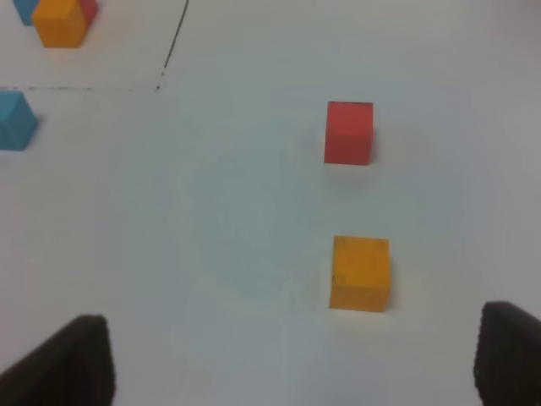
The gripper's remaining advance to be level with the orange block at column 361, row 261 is 21.7 centimeters.
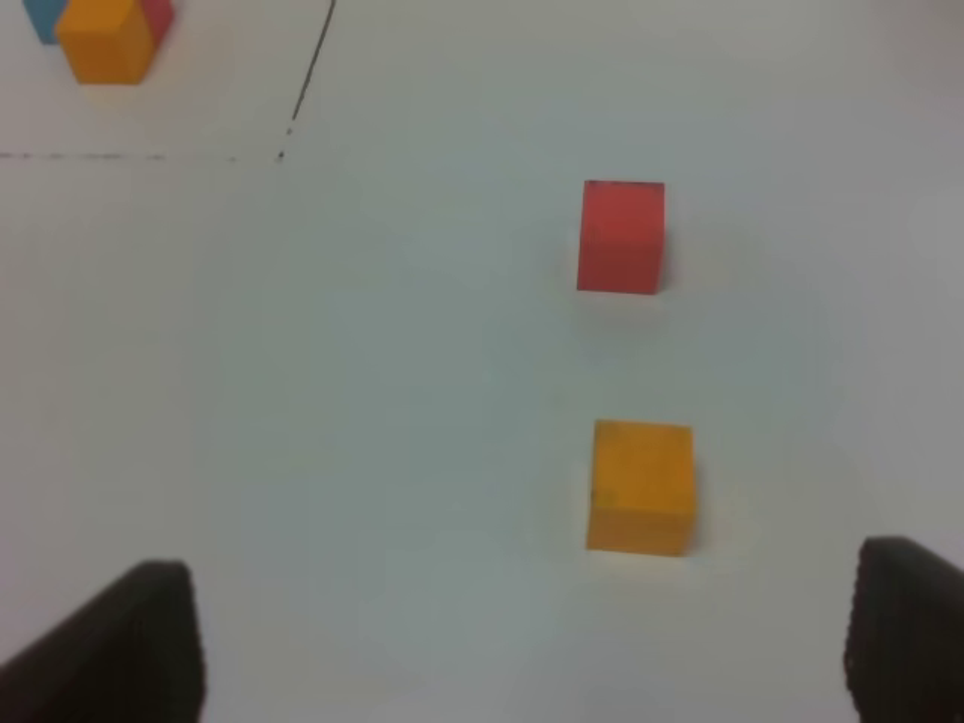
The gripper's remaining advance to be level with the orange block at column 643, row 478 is 21.2 centimeters.
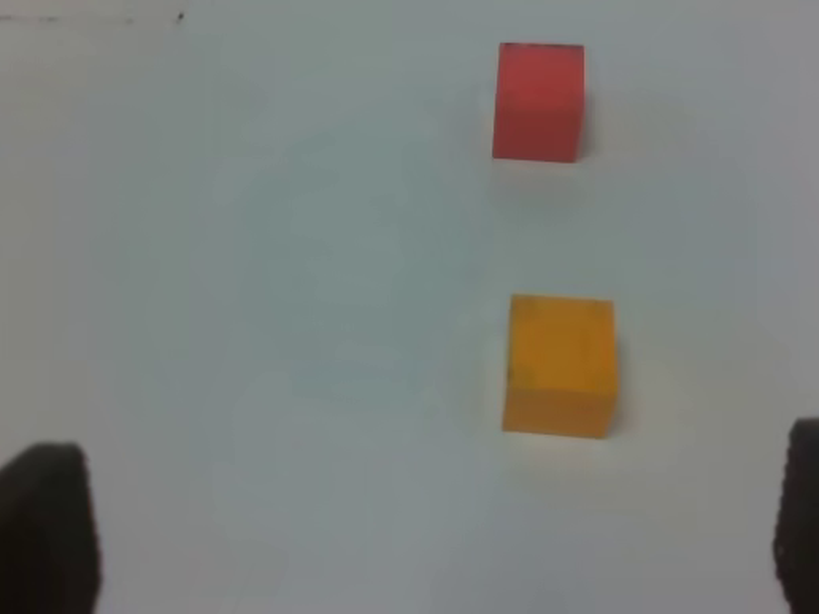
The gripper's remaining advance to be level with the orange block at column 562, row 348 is 21.6 centimeters.
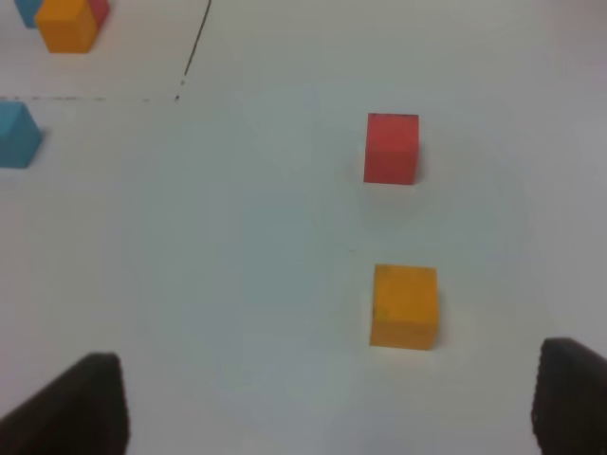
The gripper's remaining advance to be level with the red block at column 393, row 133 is 33.8 centimeters.
